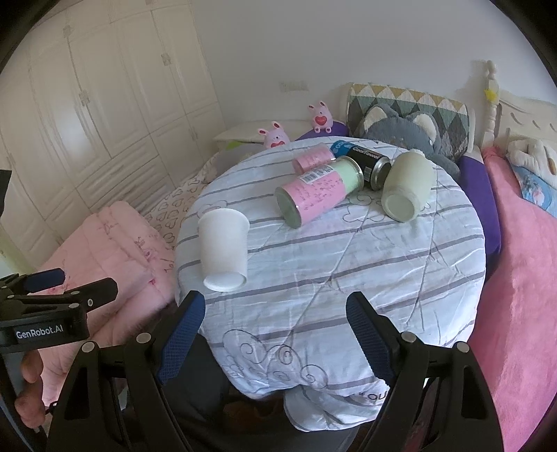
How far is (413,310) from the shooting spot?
7.32 inches

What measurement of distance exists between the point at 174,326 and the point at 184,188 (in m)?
1.557

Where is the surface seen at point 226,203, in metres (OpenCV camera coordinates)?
(-0.090, -0.066, 0.396)

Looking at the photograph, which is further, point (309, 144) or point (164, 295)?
point (164, 295)

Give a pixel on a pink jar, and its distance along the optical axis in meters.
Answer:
[312,158], 0.359 meters

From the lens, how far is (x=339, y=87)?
106.1 centimetres

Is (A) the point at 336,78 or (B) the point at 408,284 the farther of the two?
(A) the point at 336,78

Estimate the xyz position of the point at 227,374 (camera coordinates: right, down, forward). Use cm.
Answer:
(-7.2, 20.7, 27.6)

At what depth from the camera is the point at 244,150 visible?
49.76 inches

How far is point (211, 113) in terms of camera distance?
6.005 feet

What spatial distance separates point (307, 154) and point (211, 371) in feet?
1.551

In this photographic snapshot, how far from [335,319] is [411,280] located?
10.3 cm

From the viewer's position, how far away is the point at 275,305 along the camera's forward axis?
0.232m

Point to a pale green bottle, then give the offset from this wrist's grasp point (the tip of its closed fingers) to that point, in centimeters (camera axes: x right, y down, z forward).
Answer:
(407, 190), offset (17.6, -10.1, 11.3)

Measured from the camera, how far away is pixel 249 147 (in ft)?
4.156

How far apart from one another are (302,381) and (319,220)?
0.726 feet

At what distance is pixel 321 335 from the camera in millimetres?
196

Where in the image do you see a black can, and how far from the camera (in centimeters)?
(369,165), 31.0 centimeters

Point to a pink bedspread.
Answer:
(522,278)

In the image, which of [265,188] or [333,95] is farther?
[333,95]

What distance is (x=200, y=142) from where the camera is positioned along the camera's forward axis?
74.30 inches
